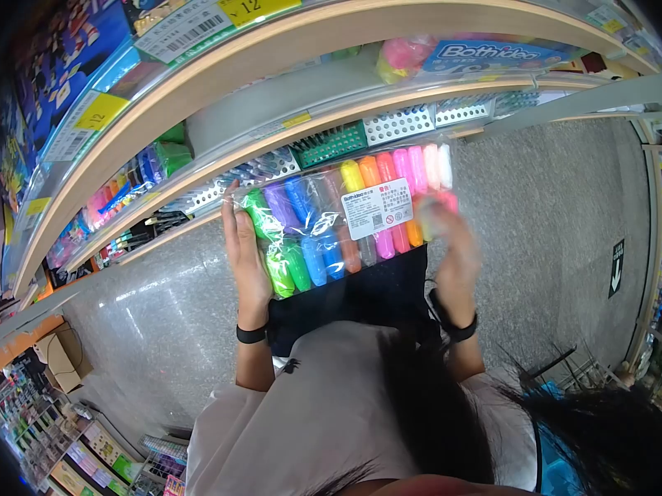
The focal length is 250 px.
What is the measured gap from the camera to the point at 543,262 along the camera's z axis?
66.5 centimetres

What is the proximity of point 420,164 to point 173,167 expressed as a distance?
332 mm

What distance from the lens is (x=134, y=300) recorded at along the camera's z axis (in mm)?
792

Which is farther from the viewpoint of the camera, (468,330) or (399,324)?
(399,324)

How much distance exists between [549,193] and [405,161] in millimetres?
722

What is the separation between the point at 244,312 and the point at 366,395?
6.83 inches

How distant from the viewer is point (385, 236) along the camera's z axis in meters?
0.308

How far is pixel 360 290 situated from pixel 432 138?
1.182ft

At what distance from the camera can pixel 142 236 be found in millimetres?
563

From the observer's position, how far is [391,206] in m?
0.285

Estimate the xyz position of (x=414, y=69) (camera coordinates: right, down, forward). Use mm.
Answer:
(94, -202, 223)

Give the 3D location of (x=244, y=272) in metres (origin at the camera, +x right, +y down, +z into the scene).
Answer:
(-0.098, 0.028, 0.274)

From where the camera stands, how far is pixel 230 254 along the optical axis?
0.908ft

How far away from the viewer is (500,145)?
0.589m

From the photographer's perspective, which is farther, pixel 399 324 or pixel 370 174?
pixel 399 324

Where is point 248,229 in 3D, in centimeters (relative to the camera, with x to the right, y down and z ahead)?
(-8.9, -2.0, 26.4)

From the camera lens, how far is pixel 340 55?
0.279 metres

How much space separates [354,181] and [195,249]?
0.654 meters

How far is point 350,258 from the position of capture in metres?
0.299

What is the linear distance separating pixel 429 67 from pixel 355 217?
0.195 m
